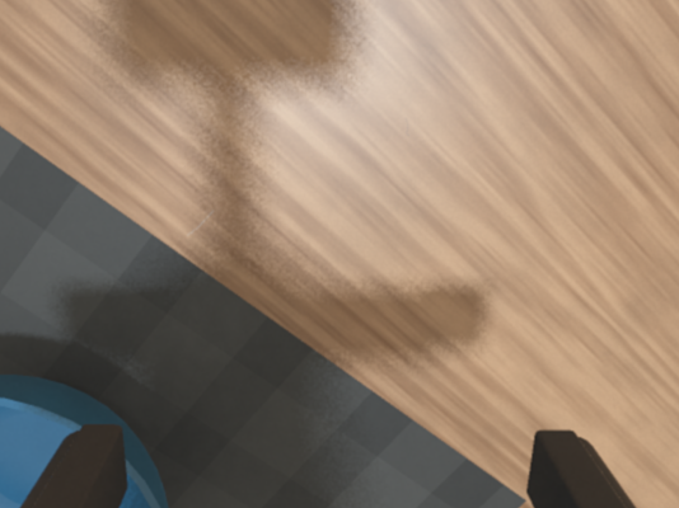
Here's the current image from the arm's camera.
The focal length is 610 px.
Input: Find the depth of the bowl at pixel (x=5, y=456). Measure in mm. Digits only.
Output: 251
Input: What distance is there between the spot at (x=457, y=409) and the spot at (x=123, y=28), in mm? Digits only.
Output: 199
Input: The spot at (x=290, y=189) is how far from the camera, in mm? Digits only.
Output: 228
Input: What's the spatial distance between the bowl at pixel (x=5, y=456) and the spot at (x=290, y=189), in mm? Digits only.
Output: 165
